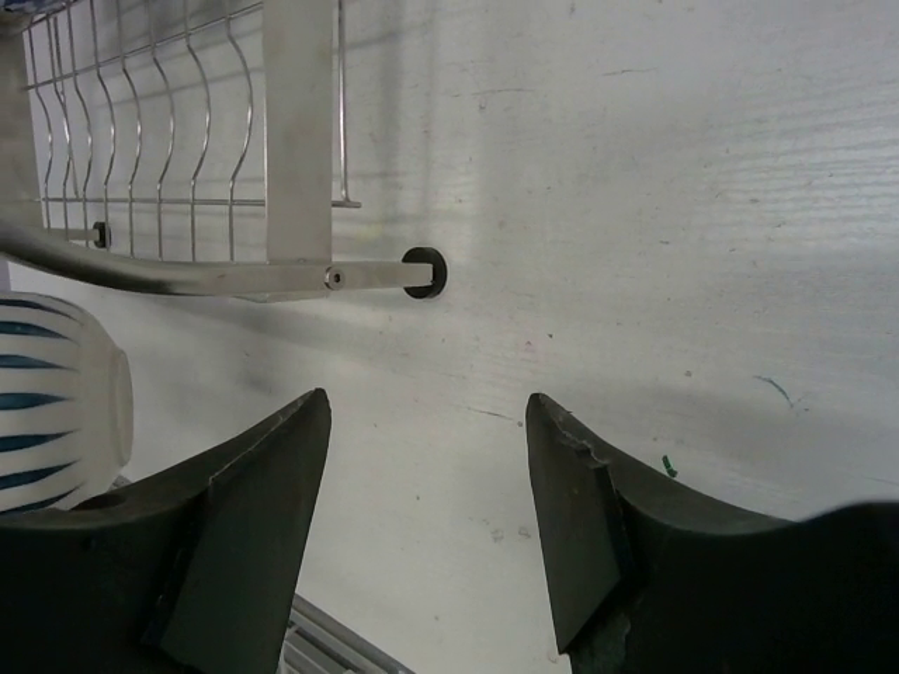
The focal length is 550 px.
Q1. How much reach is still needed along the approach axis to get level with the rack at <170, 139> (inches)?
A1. 10.9 inches.

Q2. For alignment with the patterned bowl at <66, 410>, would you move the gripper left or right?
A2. Left.

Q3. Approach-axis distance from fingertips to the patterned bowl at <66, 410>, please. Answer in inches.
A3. 1.4 inches.

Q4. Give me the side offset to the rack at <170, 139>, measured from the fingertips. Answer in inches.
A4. Left by 7.7 inches.

